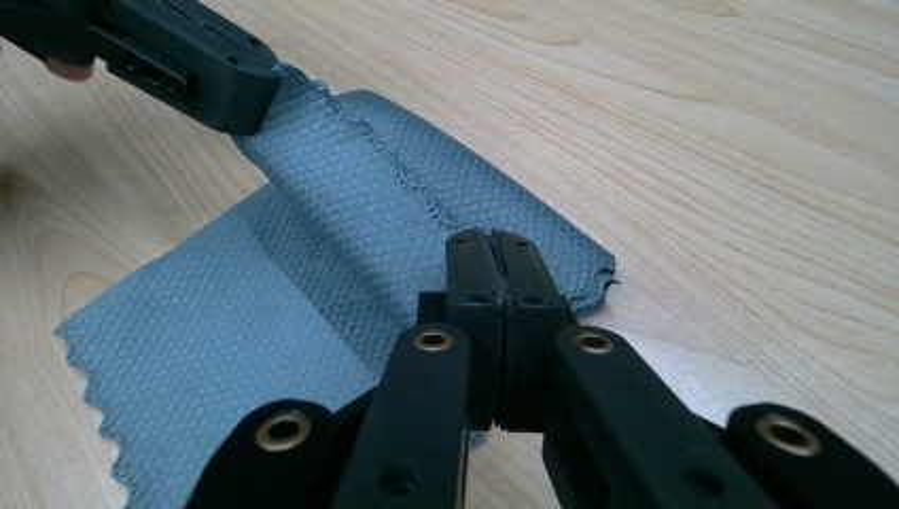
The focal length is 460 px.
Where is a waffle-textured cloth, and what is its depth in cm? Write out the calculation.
Location: (259, 319)
Endpoints: (71, 360), (487, 163)
Size in pixels = sqrt((487 - 71)**2 + (360 - 163)**2) = 460 px
Actual size ~ 15.0 cm
Distance from the camera = focal length * actual size / size in pixels = 460 * 15.0 / 460 = 15.0 cm
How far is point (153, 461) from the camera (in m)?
0.131
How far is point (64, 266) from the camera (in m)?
0.173
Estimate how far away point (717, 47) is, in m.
0.207
